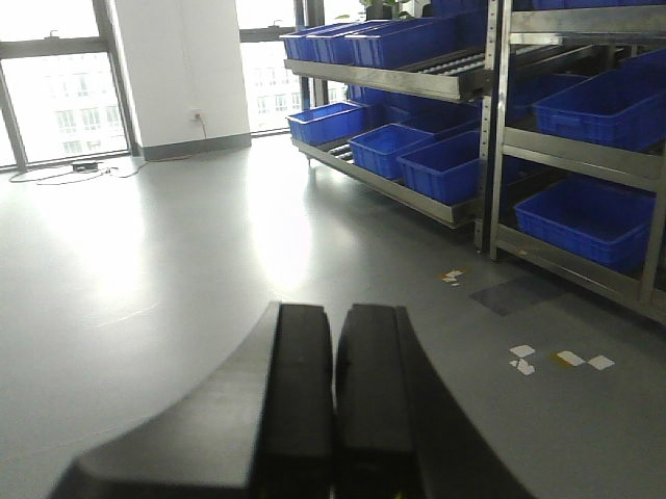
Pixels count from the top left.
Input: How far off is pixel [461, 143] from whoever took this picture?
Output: Looks like 265.5 cm.
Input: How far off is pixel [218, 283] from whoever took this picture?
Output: Looks like 209.1 cm.
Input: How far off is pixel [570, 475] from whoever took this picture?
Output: Looks like 120.1 cm.
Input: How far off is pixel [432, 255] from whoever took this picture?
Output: Looks like 225.4 cm.
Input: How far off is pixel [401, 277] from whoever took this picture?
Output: Looks like 207.8 cm.
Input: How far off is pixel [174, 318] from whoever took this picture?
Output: Looks like 186.1 cm.
